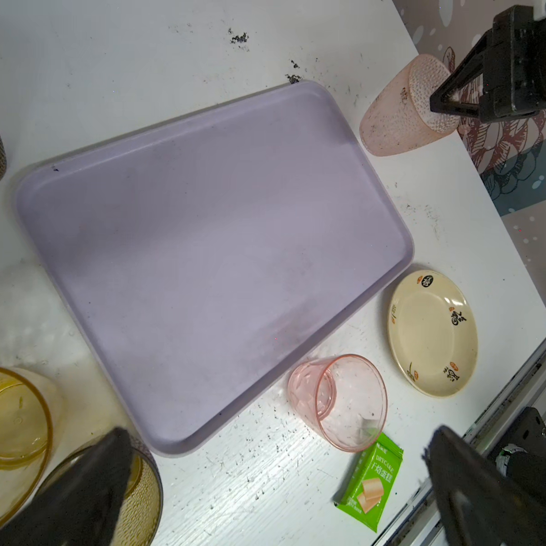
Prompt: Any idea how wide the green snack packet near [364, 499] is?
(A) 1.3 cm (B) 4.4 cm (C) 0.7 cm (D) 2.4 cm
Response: (B)

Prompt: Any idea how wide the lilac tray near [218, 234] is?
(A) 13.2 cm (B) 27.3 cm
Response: (B)

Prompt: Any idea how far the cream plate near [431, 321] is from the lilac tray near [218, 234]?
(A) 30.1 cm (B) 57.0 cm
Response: (A)

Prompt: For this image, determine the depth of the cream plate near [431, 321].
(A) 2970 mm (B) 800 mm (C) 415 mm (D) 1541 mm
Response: (C)

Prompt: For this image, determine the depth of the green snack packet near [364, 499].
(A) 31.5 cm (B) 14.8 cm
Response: (A)

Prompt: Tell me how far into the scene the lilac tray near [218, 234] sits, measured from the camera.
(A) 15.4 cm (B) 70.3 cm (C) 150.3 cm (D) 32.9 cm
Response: (D)

